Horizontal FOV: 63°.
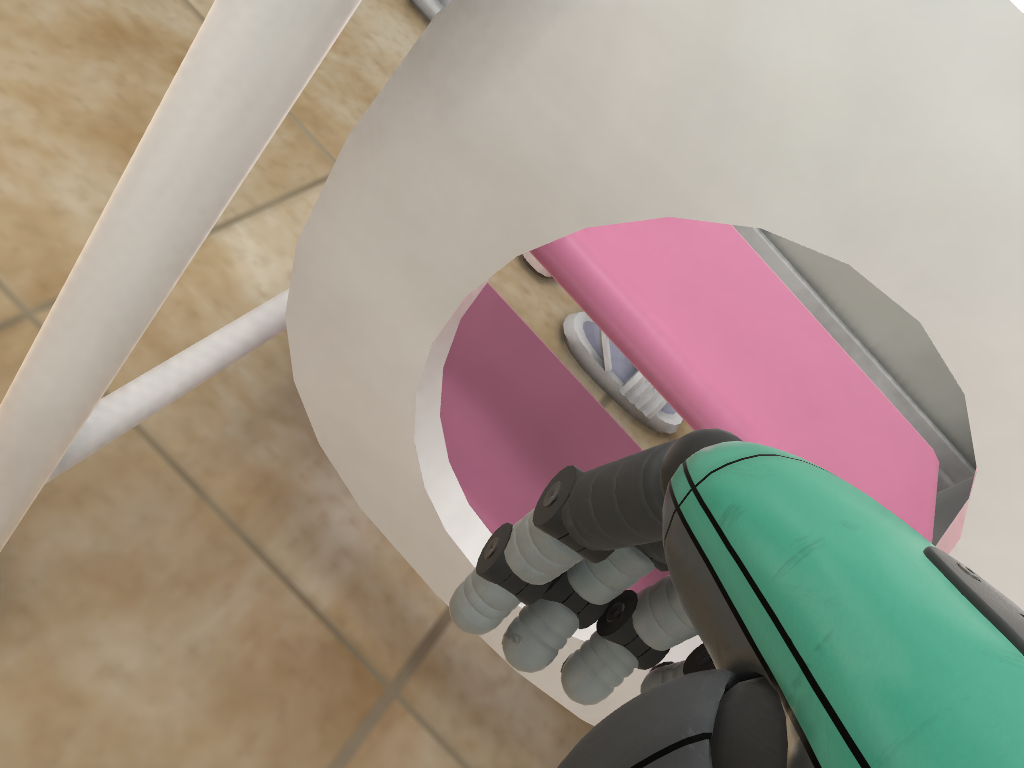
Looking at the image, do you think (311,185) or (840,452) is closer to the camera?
(840,452)

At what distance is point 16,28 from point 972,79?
0.630m

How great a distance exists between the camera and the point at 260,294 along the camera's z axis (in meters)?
0.594

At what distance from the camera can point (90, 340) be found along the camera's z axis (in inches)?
9.83

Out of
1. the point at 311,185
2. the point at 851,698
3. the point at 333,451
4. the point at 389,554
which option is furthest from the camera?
the point at 311,185

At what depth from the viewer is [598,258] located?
0.378 m

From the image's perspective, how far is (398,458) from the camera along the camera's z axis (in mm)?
345

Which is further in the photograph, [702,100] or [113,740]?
[113,740]

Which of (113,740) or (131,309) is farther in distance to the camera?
(113,740)

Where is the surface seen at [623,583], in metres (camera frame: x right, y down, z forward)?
(0.026, 0.047, 0.199)

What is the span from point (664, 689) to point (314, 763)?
1.338 feet

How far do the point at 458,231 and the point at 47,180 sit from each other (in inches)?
15.72

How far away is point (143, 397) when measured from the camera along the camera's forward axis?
0.368 meters

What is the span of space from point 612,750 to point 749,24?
0.158 m

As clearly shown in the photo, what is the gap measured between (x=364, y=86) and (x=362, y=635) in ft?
1.734

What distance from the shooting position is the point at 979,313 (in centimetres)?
19.5

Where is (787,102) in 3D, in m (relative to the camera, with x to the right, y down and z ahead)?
(0.063, -0.064, 0.192)

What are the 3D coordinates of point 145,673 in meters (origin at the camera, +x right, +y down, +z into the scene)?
(-0.185, 0.146, 0.423)

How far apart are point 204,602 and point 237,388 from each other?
14.3 cm

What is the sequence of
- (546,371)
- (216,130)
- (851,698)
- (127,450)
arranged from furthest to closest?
1. (546,371)
2. (127,450)
3. (216,130)
4. (851,698)

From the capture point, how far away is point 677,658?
327 mm

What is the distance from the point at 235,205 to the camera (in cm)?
62.3

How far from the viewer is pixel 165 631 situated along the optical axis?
439 millimetres
